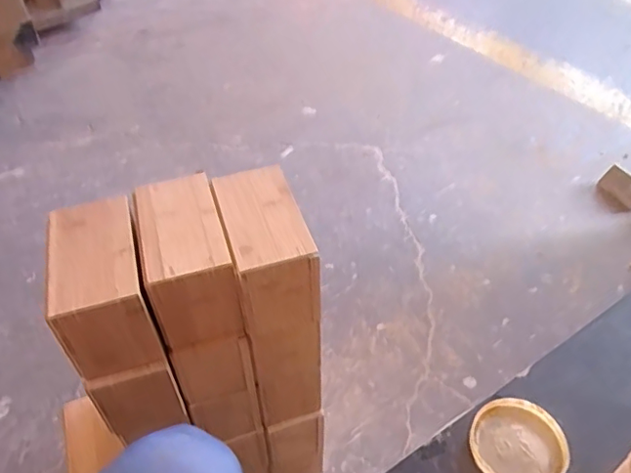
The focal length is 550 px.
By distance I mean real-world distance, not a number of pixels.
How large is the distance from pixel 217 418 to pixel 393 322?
0.491 metres

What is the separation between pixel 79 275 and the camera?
48.9 cm

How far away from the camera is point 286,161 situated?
1450mm

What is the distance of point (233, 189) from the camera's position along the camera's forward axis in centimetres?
58.1

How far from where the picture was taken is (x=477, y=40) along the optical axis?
194.6 cm

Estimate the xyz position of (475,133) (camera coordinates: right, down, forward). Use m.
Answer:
(0.446, -0.288, 1.531)

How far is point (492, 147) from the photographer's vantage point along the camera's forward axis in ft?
4.854

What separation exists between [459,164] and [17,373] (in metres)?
1.100

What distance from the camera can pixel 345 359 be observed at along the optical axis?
1.008 meters

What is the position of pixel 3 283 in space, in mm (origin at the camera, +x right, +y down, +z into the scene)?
(-646, 98, 1135)

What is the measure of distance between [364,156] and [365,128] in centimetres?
15.7

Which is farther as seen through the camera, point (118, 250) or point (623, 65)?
point (623, 65)

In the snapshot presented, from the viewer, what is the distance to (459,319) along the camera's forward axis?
1.087 meters

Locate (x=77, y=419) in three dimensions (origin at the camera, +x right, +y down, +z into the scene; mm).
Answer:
(-317, 244, 731)

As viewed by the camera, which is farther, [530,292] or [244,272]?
[530,292]

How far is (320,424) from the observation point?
0.738 m

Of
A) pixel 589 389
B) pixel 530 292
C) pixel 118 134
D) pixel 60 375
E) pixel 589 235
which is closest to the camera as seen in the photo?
pixel 589 389

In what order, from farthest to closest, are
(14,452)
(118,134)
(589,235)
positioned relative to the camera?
(118,134), (589,235), (14,452)

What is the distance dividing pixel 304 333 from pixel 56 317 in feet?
0.798

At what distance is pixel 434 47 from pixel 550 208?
852 millimetres

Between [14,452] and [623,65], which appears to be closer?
[14,452]

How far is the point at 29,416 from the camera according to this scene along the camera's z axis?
950 millimetres

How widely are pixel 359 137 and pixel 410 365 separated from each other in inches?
28.83
